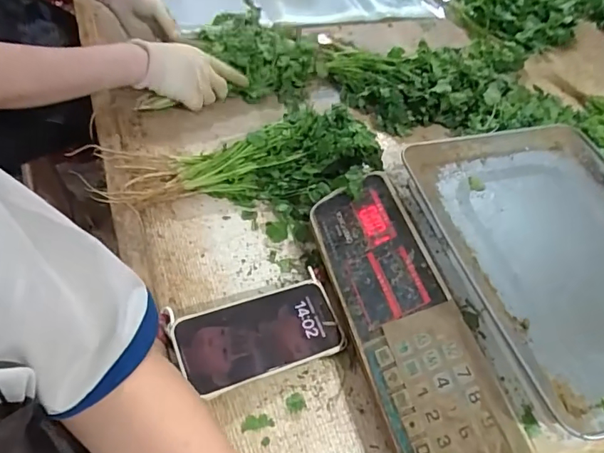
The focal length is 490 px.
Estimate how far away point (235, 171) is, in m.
0.58
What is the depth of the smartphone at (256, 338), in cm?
49.5
